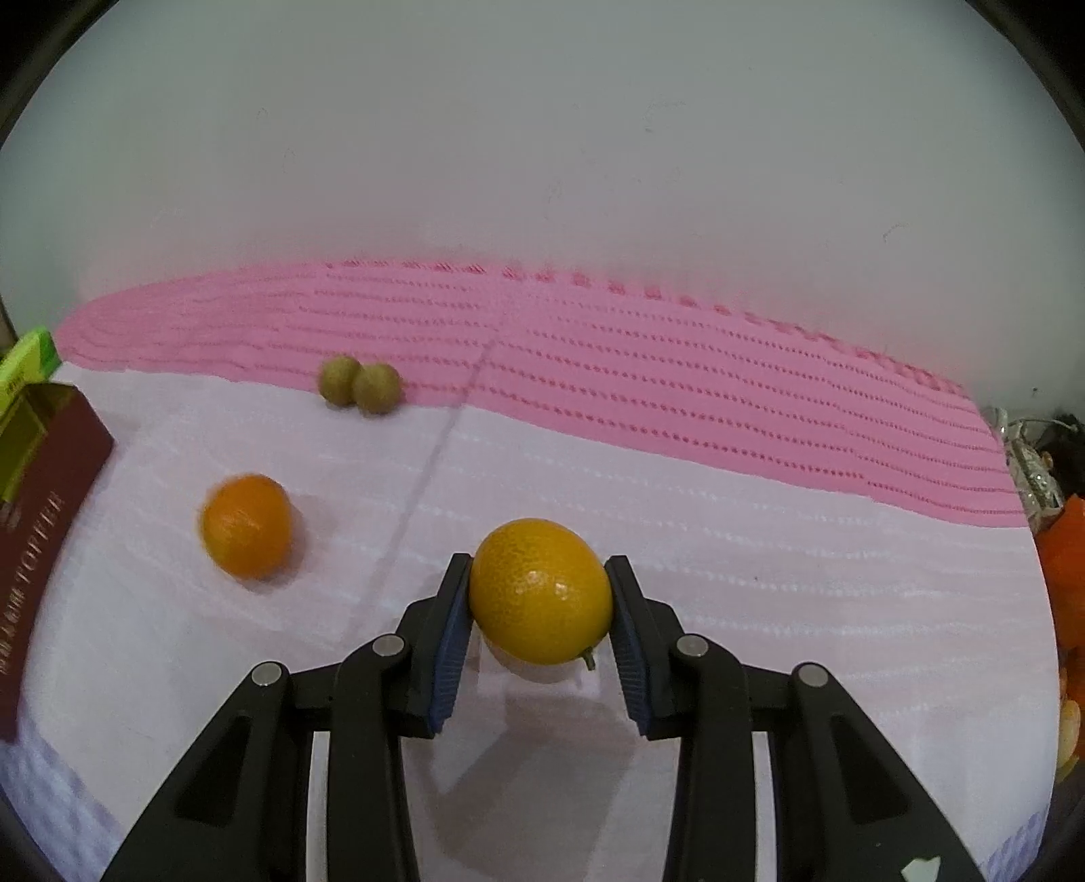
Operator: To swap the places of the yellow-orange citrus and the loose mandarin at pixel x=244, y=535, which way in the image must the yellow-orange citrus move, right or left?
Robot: left
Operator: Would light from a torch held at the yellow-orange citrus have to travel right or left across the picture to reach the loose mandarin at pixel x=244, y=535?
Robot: left
